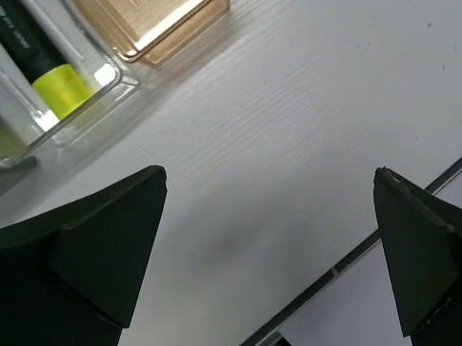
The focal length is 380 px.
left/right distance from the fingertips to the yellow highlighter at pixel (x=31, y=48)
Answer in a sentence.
Measured sideways from the fingers, the position of the yellow highlighter at pixel (x=31, y=48) is 6.0 inches left.

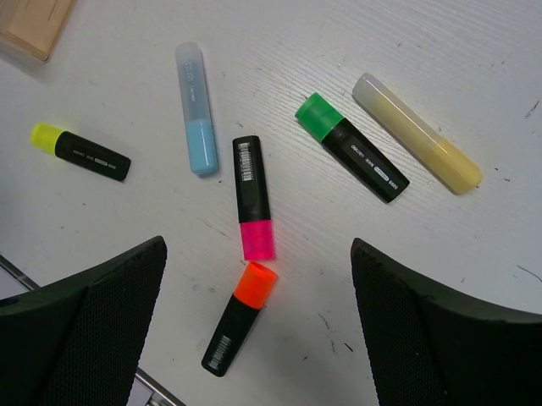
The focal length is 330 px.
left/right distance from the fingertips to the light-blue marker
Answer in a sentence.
Measured sideways from the fingers, the position of the light-blue marker is 2.3 inches left.

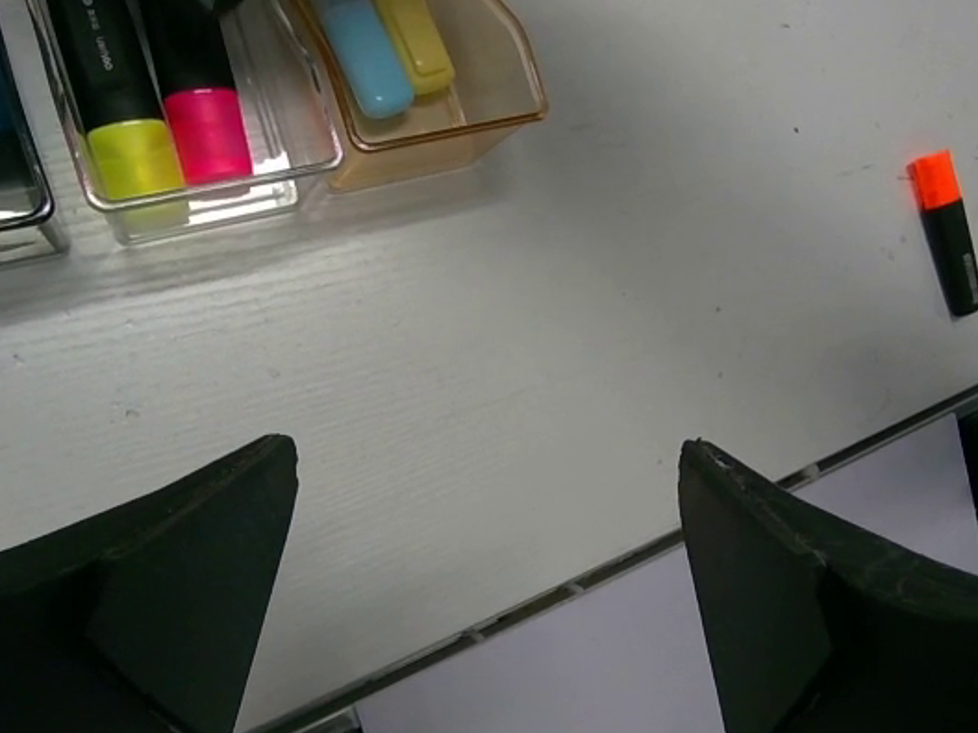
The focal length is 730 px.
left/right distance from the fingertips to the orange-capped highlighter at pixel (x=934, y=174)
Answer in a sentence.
Measured sideways from the fingers, the position of the orange-capped highlighter is 10.6 inches right.

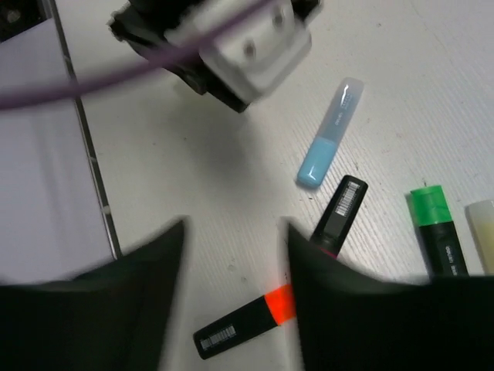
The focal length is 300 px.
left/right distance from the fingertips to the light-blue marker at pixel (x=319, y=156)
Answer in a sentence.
Measured sideways from the fingers, the position of the light-blue marker is 2.9 inches right.

